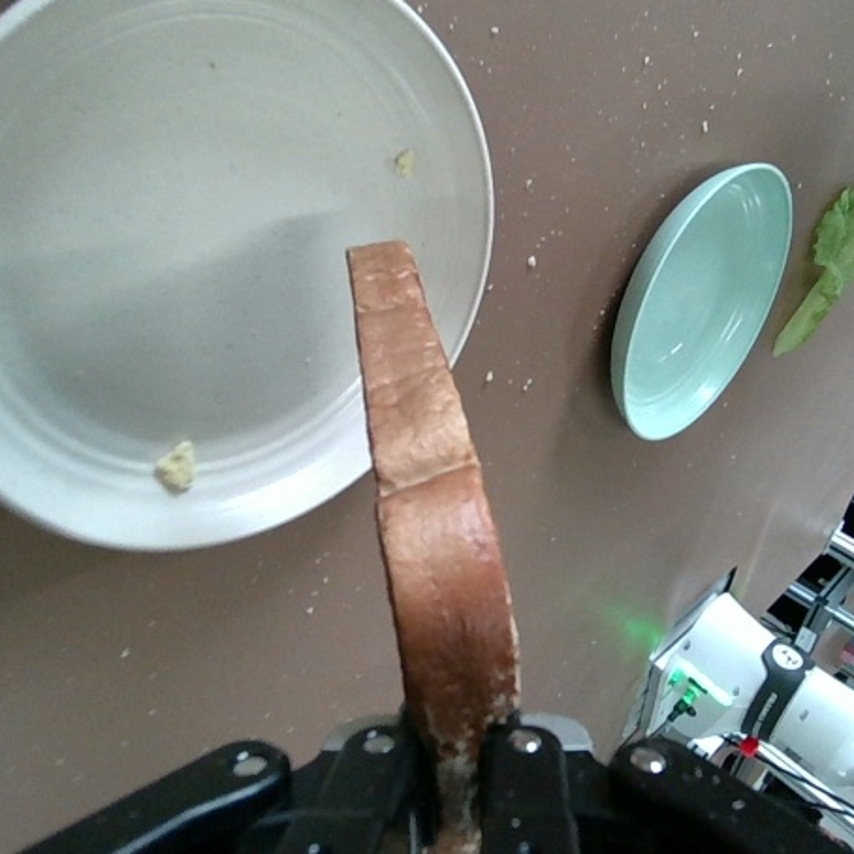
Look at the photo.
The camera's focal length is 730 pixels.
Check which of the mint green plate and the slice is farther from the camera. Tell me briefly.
The mint green plate lies farther out.
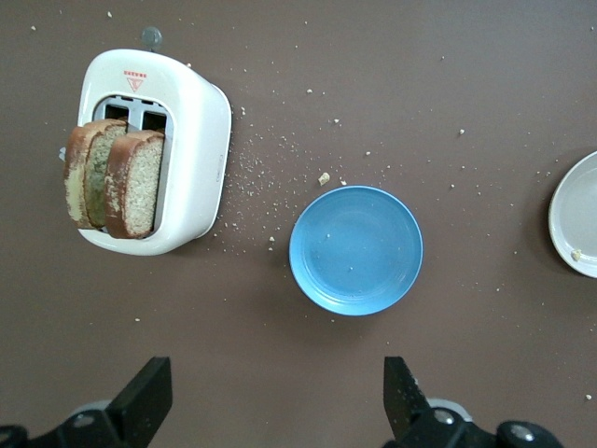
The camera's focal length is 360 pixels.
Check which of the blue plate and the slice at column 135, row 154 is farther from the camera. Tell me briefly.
The blue plate lies farther out.
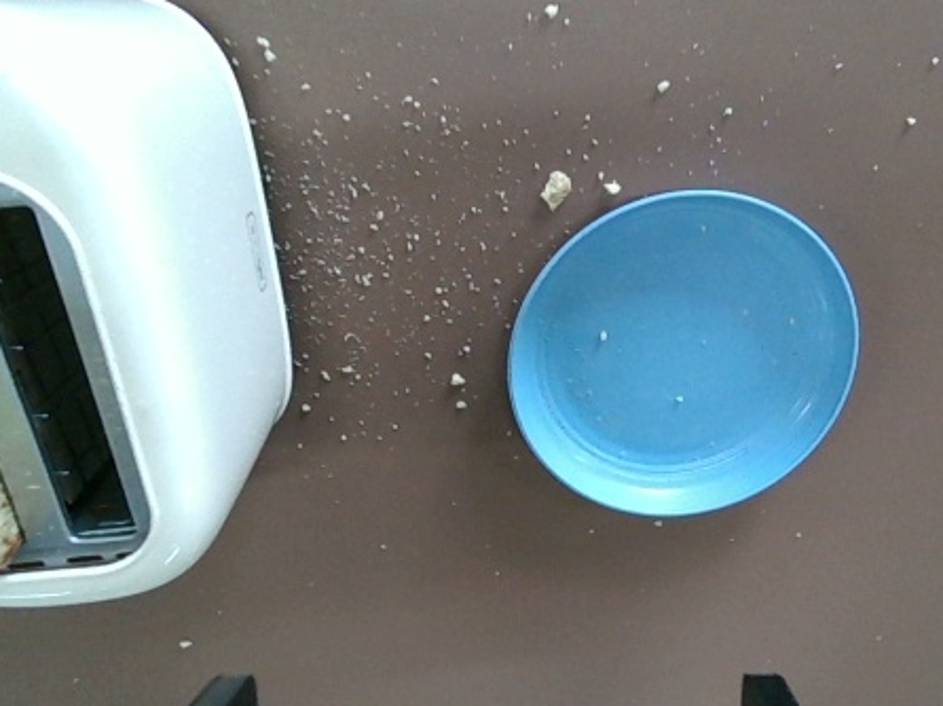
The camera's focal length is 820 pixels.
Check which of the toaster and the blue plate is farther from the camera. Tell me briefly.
The blue plate lies farther out.
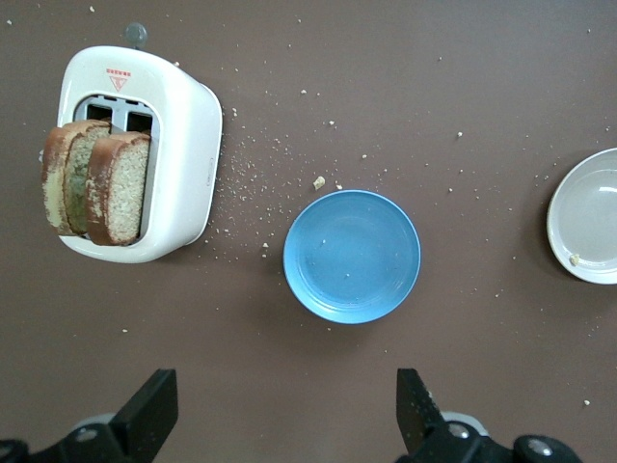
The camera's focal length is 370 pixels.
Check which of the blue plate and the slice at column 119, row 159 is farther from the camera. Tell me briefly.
The blue plate lies farther out.
